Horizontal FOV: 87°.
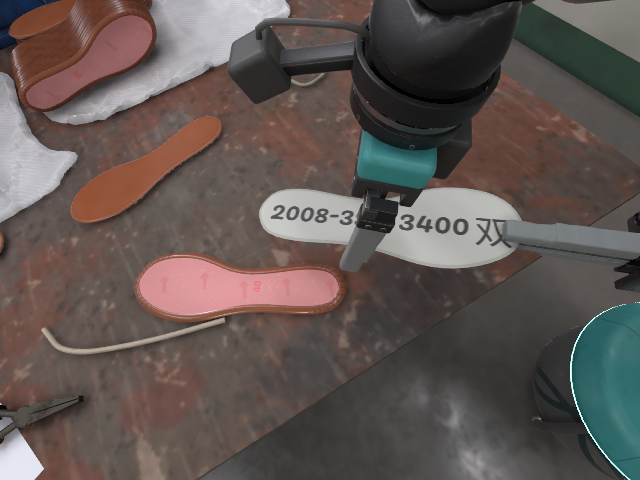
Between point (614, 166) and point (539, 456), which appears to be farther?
point (539, 456)

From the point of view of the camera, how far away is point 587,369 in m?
0.64

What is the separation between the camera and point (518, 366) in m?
0.98

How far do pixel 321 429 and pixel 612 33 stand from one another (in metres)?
1.67

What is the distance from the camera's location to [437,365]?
101.1 cm

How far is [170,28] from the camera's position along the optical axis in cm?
62.6

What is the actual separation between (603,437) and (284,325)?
0.65 meters

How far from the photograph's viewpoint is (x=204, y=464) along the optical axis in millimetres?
327

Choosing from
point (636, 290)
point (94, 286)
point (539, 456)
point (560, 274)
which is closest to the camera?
point (636, 290)

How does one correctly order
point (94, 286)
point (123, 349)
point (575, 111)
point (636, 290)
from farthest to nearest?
1. point (575, 111)
2. point (94, 286)
3. point (123, 349)
4. point (636, 290)

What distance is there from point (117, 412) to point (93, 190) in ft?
0.99

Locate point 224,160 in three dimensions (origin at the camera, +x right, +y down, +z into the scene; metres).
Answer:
(-0.137, -0.114, 0.482)

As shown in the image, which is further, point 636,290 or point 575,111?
point 575,111

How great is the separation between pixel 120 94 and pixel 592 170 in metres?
0.70

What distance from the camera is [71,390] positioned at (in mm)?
373

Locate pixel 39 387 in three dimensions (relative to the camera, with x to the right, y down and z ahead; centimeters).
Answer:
(-31.6, 16.6, 37.9)

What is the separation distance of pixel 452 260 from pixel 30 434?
1.540 feet

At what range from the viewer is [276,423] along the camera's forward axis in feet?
1.10

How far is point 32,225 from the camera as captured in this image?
1.561 feet

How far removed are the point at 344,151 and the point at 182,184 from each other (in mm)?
231

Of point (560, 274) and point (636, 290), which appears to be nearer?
point (636, 290)

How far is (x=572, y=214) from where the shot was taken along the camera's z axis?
385 millimetres

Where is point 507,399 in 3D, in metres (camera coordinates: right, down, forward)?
(0.531, 0.452, 0.953)
